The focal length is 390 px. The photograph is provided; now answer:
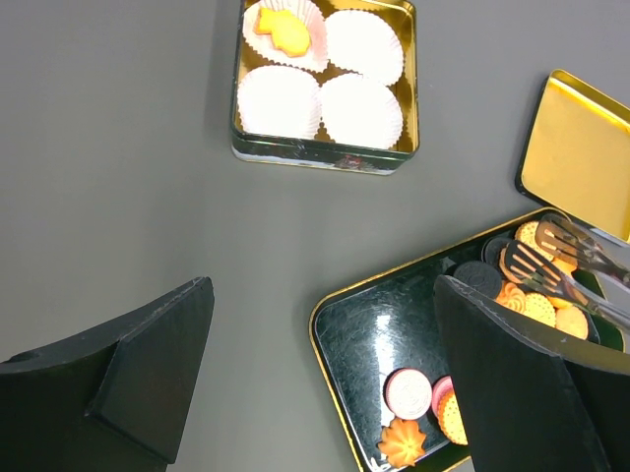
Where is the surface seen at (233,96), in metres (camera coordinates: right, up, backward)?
(-0.076, 0.124, -0.340)

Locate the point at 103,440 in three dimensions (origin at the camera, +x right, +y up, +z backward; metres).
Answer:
(-0.045, -0.042, -0.079)

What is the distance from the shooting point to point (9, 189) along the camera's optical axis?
0.318m

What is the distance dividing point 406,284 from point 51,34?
15.99 inches

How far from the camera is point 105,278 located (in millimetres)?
321

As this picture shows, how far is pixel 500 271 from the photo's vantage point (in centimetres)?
38.5

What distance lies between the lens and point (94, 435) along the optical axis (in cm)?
7.5

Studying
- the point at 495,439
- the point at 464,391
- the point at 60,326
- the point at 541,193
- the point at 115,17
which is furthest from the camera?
the point at 541,193

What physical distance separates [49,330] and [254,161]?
22.3 centimetres

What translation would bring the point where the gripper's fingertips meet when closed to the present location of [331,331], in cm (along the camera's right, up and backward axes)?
(0.9, -6.8, -20.3)

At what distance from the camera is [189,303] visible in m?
0.125

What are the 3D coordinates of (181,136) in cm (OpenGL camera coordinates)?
(-13.0, 9.4, -35.9)

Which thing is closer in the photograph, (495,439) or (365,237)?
(495,439)

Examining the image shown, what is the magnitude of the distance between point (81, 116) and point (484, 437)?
38.9 centimetres

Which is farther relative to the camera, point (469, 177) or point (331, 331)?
point (469, 177)

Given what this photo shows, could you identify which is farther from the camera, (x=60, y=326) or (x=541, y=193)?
(x=541, y=193)

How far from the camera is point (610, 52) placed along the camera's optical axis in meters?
0.511

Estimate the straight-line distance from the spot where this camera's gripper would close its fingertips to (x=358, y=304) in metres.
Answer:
0.221

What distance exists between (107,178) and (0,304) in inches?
5.07

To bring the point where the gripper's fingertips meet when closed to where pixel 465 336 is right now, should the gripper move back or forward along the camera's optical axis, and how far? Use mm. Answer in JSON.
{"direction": "back", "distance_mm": 34}

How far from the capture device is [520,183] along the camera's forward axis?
0.427 meters

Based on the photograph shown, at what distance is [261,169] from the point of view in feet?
1.216

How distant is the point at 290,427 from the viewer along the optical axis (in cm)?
33.2

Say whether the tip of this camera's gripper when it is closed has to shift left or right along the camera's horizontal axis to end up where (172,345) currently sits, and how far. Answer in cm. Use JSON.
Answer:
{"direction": "left", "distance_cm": 4.4}

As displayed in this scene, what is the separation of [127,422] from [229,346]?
25.4 cm

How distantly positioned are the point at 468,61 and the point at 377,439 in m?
0.425

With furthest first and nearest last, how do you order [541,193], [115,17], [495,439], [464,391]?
[541,193], [115,17], [464,391], [495,439]
